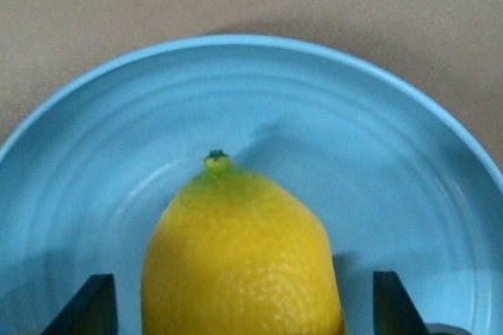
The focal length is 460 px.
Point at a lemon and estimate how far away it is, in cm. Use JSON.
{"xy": [246, 284], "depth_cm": 11.7}
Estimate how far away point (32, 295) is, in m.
0.17
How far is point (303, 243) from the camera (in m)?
0.13
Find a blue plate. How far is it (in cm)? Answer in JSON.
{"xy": [392, 147], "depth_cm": 15.5}
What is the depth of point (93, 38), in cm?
16.8
